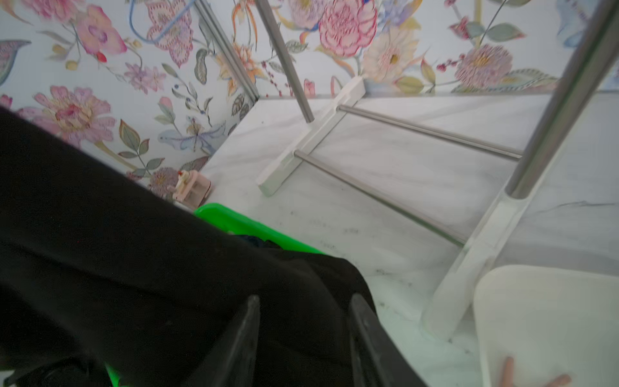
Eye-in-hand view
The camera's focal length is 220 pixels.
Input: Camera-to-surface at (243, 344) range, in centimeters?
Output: 7.3
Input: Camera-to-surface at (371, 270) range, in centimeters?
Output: 33.9
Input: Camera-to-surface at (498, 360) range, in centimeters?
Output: 23.2
